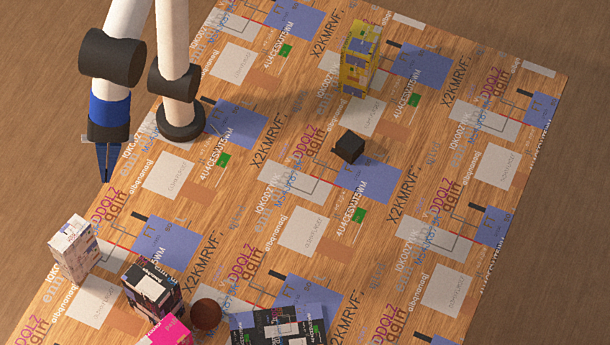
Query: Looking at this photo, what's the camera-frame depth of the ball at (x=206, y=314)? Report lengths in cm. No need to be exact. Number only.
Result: 215
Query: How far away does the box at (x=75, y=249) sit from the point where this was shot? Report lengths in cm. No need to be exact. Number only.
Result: 215
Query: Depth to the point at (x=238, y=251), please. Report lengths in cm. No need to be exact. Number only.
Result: 229
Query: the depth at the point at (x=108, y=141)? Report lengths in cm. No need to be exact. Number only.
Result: 195
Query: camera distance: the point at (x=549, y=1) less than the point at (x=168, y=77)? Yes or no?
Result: No
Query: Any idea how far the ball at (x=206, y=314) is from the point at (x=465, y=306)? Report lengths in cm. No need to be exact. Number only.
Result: 55
